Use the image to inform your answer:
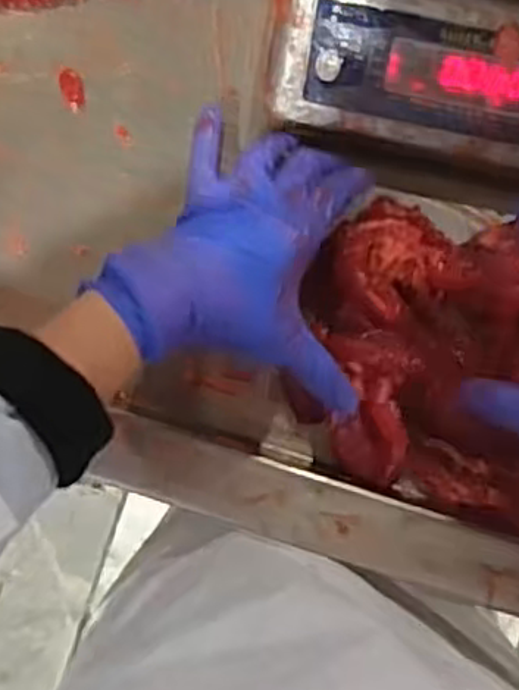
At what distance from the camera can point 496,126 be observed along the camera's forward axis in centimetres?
52.7

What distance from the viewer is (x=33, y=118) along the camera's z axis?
0.579 meters

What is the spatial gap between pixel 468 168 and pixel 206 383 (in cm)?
20.3

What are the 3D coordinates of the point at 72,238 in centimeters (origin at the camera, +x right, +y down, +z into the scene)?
(-11.2, -6.5, 57.2)

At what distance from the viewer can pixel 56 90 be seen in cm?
58.2

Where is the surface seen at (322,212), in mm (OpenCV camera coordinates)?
(34, -71, 490)

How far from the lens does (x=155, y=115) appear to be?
0.578m

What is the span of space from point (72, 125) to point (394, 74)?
0.662 feet

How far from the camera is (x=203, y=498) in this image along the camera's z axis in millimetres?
518

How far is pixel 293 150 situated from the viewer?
0.529 meters

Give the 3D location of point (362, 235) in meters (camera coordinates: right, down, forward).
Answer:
(0.059, -0.062, 0.519)

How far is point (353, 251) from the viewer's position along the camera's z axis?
52.1 cm

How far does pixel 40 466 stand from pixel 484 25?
1.065ft

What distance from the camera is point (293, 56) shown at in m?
0.525

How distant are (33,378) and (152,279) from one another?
6.9cm

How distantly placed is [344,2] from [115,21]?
162 mm

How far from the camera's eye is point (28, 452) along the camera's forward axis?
1.314 feet

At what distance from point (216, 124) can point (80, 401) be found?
0.186m
